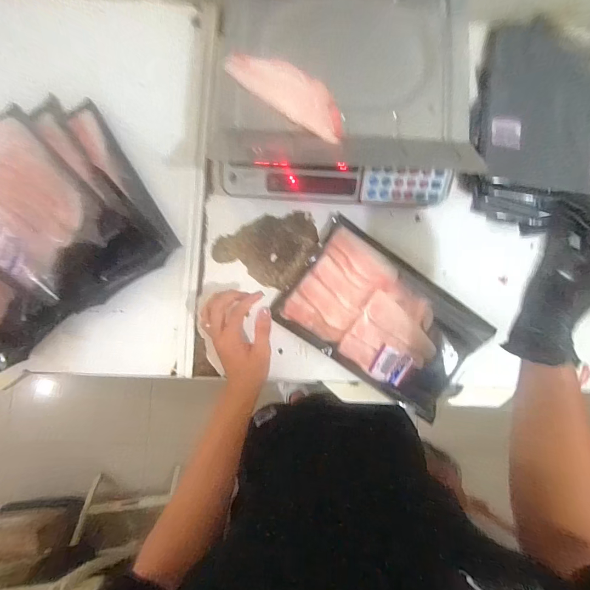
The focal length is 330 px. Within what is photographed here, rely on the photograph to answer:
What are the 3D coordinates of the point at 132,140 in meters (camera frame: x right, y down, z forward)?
(-0.264, -0.252, 0.545)

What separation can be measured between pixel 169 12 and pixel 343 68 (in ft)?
1.147

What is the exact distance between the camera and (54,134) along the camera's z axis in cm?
50.1

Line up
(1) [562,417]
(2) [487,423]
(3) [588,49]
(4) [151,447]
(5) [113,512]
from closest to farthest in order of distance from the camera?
(1) [562,417]
(2) [487,423]
(3) [588,49]
(5) [113,512]
(4) [151,447]

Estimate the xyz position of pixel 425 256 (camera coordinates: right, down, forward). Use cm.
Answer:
(21.7, -6.3, 55.5)

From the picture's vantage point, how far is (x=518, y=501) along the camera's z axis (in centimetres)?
37.6

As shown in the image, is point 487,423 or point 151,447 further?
point 151,447

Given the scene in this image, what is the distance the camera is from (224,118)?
0.464m

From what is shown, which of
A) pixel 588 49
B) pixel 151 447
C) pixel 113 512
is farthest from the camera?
pixel 151 447

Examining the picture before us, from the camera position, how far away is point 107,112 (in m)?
0.546

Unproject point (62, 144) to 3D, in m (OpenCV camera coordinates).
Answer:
(-0.344, -0.223, 0.495)

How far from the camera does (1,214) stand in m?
0.430

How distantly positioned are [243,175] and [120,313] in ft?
0.944

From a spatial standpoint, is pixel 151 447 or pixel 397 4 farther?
pixel 151 447

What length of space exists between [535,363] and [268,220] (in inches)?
16.15

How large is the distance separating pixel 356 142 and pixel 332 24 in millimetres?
182

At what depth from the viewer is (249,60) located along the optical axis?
0.457 metres

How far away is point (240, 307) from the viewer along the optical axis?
462mm

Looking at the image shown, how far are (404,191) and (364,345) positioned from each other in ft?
0.801

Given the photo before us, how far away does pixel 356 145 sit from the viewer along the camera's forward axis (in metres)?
0.476

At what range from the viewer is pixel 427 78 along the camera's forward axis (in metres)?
0.471

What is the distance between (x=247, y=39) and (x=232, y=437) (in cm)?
55.6

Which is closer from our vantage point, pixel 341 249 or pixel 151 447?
pixel 341 249
